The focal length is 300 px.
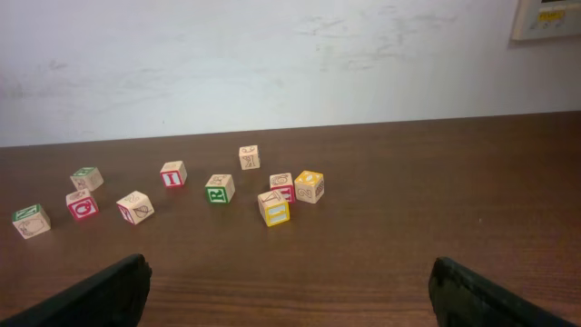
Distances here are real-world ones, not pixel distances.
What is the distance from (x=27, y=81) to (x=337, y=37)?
658mm

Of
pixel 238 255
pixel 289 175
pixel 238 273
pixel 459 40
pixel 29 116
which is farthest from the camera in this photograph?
pixel 29 116

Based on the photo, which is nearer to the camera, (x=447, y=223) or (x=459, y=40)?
(x=447, y=223)

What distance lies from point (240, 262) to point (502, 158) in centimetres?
41.8

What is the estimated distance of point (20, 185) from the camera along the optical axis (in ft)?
1.739

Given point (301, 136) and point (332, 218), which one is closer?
point (332, 218)

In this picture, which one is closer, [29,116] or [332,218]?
[332,218]

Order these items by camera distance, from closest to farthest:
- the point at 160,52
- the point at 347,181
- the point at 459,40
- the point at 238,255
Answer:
the point at 238,255 < the point at 347,181 < the point at 459,40 < the point at 160,52

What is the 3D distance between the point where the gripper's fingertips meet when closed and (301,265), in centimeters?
22.8

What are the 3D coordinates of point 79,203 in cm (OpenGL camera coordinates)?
(-29.5, -5.7, -41.3)

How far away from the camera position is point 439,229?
33.4 centimetres

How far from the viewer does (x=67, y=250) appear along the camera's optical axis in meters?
0.367

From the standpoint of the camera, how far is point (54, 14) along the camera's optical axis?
0.555 metres

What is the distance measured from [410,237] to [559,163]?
11.26 inches

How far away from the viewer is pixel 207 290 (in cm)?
29.4

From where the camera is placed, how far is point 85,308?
0.067 meters

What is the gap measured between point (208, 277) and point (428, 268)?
0.224 meters

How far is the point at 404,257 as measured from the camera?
0.305 meters

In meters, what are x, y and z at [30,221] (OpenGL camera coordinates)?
(-0.344, -0.078, -0.390)

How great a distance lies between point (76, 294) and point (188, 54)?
581 millimetres

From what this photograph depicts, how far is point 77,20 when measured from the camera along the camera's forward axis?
1.828 feet

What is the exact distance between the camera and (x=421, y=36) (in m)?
0.528

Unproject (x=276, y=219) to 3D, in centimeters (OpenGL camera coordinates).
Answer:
(-1.4, -7.0, -36.6)

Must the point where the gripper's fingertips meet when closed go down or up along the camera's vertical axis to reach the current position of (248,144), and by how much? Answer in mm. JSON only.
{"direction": "up", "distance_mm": 70}

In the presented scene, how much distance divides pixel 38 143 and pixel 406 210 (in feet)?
2.715

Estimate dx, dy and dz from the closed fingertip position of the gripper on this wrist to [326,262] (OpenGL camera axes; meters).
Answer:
(0.041, -0.070, -0.214)

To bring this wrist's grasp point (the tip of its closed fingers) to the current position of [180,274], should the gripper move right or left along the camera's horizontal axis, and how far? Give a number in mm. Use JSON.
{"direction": "left", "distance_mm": 116}
